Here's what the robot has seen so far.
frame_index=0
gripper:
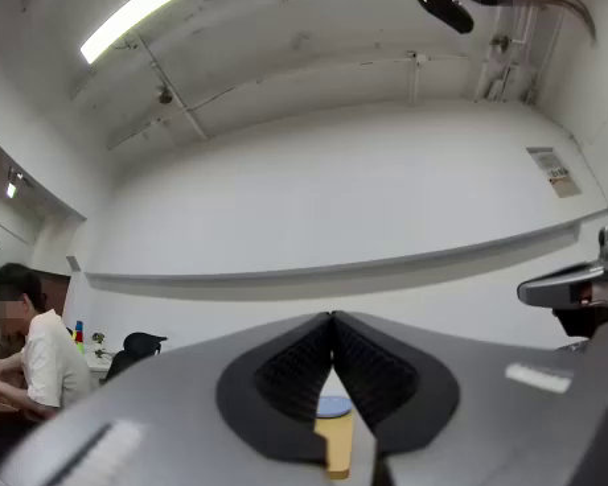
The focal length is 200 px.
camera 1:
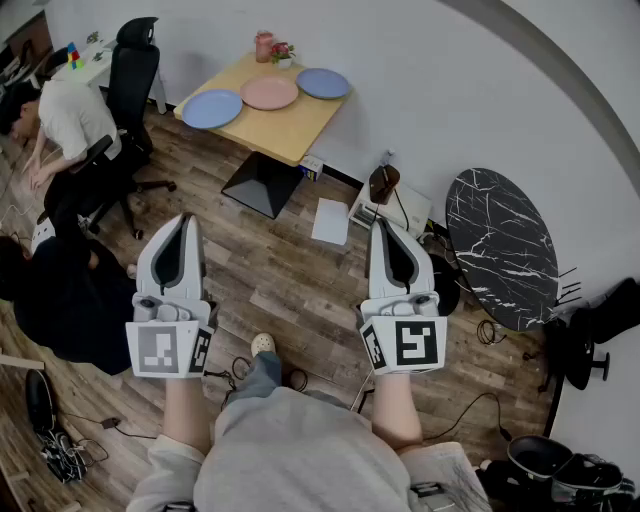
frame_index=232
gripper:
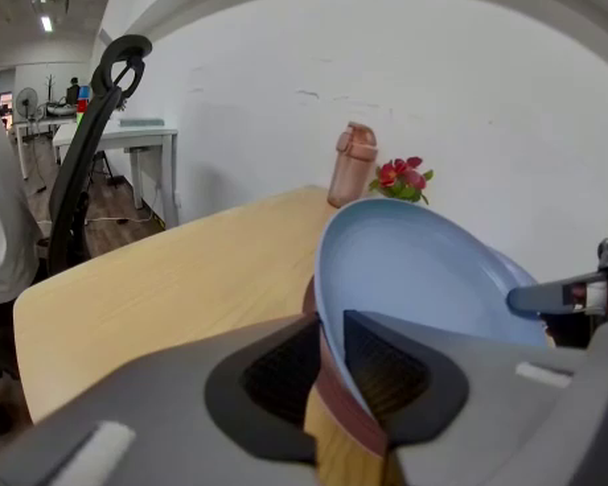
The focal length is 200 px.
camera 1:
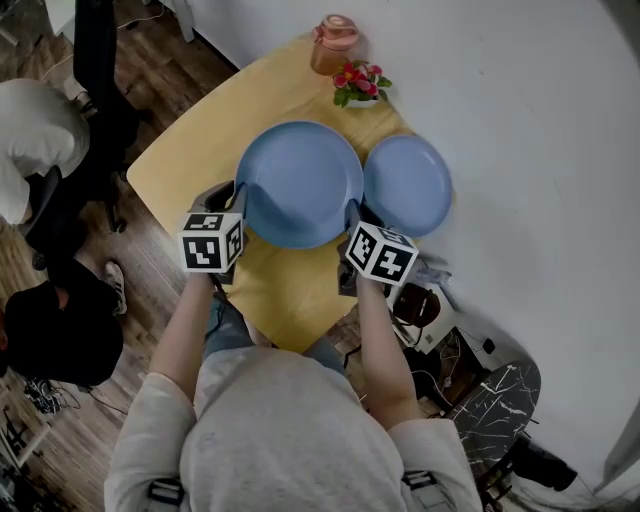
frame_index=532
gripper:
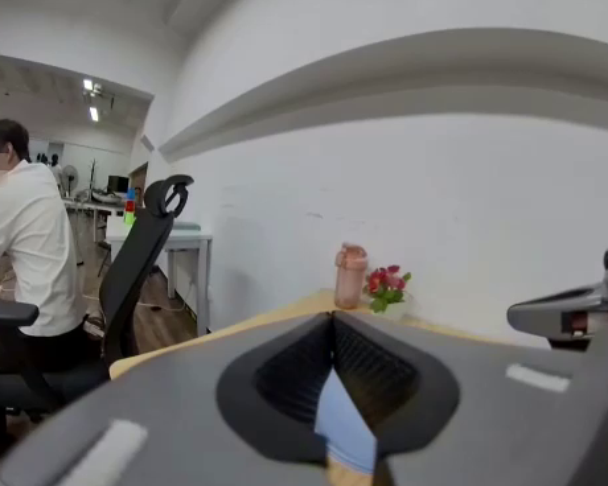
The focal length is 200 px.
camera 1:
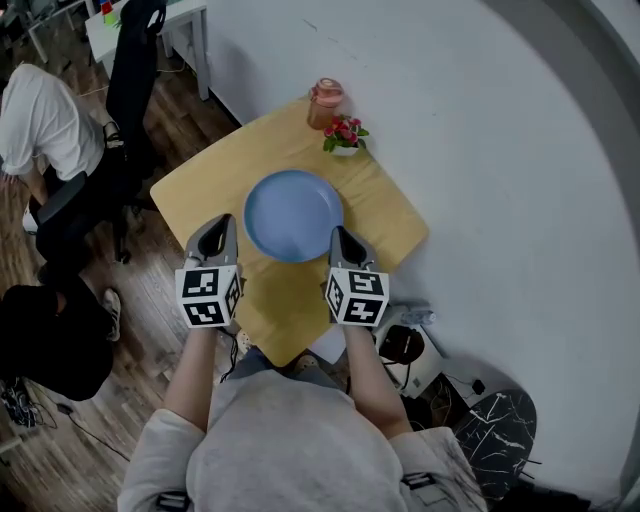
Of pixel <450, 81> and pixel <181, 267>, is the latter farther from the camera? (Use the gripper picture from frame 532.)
yep
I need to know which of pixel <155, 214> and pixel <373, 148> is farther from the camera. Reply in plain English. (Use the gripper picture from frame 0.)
Of the two, pixel <155, 214> and pixel <373, 148>, the farther is pixel <155, 214>.
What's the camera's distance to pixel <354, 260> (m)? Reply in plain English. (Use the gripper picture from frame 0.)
The distance between the camera and pixel <354, 260> comes out to 1.04 m.
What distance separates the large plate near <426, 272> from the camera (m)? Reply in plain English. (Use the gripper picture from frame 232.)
The large plate near <426, 272> lies at roughly 0.18 m from the camera.
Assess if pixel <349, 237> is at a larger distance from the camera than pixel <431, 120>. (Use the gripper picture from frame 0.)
nope
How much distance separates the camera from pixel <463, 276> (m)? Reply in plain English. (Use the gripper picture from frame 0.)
The range from the camera to pixel <463, 276> is 0.95 m.
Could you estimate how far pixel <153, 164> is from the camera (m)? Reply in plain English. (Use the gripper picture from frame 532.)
The depth at pixel <153, 164> is 1.96 m.
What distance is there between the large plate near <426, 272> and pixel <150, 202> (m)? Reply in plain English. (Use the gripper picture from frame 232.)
Going straight from the large plate near <426, 272> to pixel <150, 202> covers 1.86 m.
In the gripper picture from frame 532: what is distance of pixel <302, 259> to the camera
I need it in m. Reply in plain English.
The distance between the camera and pixel <302, 259> comes out to 0.75 m.
